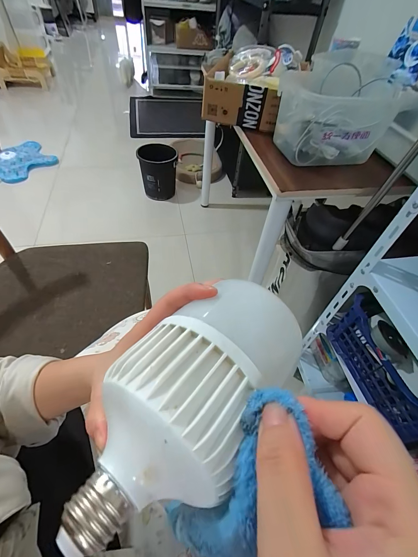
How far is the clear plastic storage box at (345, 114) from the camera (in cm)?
60.2
